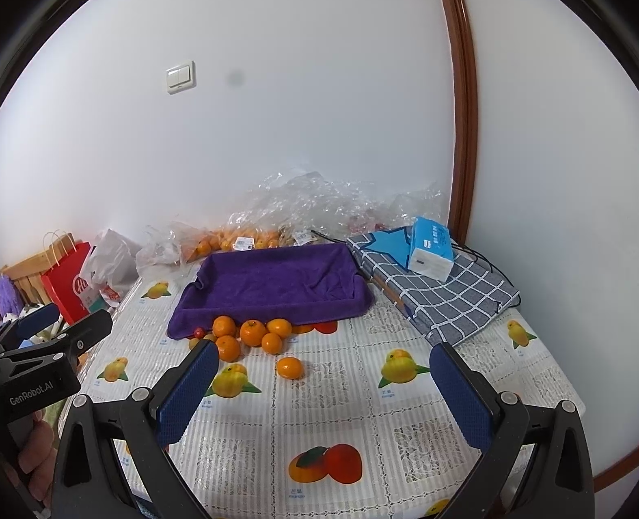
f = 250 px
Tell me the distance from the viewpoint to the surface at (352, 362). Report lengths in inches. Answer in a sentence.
Looking through the camera, the surface at (352, 362) is about 13.5 in away.
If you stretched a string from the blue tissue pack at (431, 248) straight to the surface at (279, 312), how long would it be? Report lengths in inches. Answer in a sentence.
The distance separating the blue tissue pack at (431, 248) and the surface at (279, 312) is roughly 12.1 in.
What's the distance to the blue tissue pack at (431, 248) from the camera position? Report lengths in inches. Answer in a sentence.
The range from the camera to the blue tissue pack at (431, 248) is 17.9 in.
